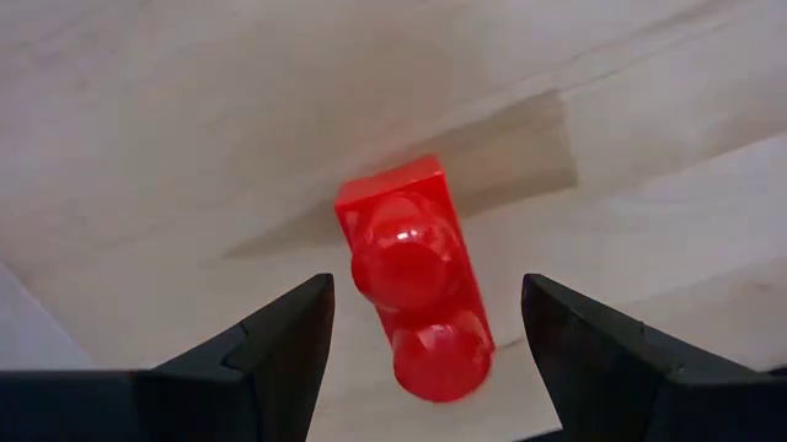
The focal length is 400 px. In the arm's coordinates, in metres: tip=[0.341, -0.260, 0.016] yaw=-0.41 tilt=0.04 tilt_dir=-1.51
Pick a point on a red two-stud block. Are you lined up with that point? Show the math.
Red two-stud block: pixel (412, 283)
Spot straight below the gripper: (432, 293)
Offset right in the picture ≈ -0.006 m
Offset up in the picture ≈ 0.012 m
Picture right, in the arm's axes = (cos(yaw), sin(yaw)) = (cos(-0.41), sin(-0.41)) = (0.917, -0.399)
Picture up, in the arm's axes = (-sin(yaw), cos(yaw)) = (0.399, 0.917)
Move = offset right × picture right + offset up × picture up = -0.006 × (0.917, -0.399) + 0.012 × (0.399, 0.917) = (-0.001, 0.013) m
New position = tip + move = (0.341, -0.260) + (-0.001, 0.013) = (0.340, -0.247) m
Length of the move = √((-0.001)² + 0.013²) = 0.013 m
Lined up (within 0.02 m)? 0.013 < 0.02, so yes
